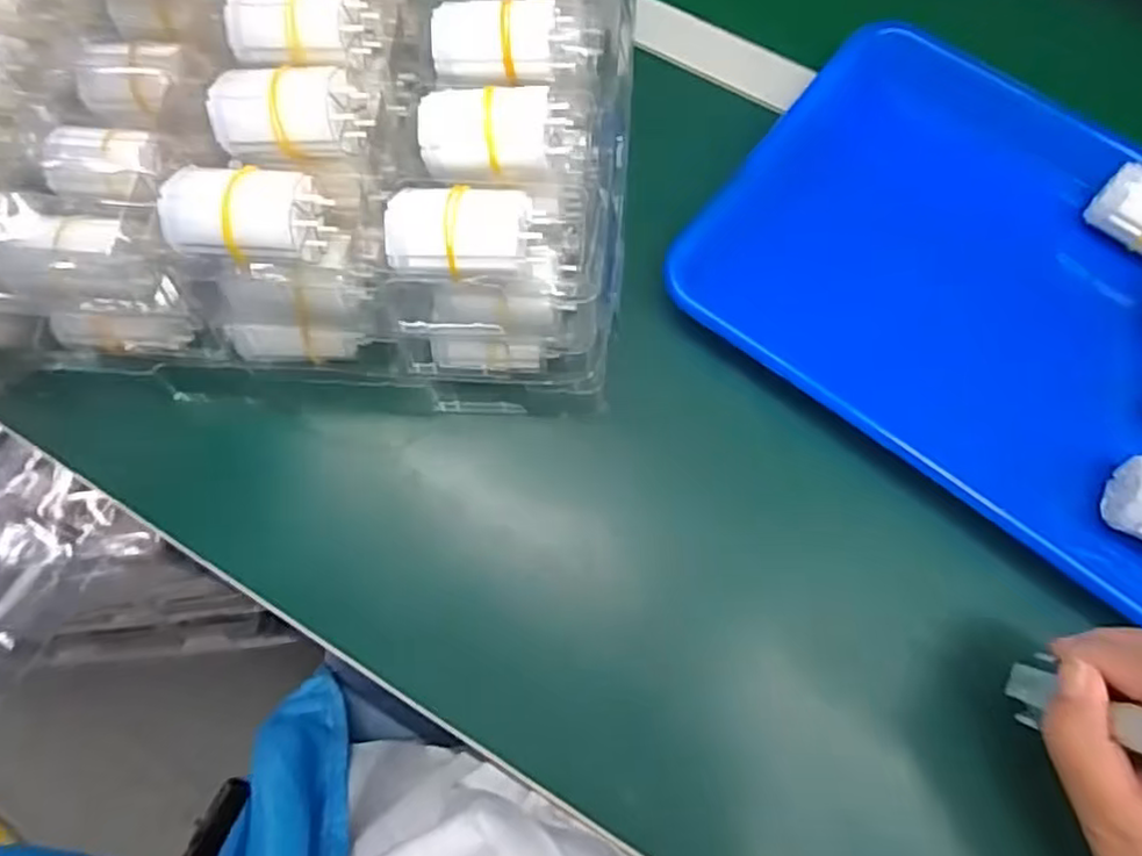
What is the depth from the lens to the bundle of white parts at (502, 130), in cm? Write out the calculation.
Opposite edges: (416, 136), (587, 136)
Real size across the view ≈ 7.6 cm
Apparent size = 587 - 416 = 171 px
Focal length ≈ 750 px
Depth = focal length × real size / apparent size = 750 × 7.6 / 171 = 33.3 cm
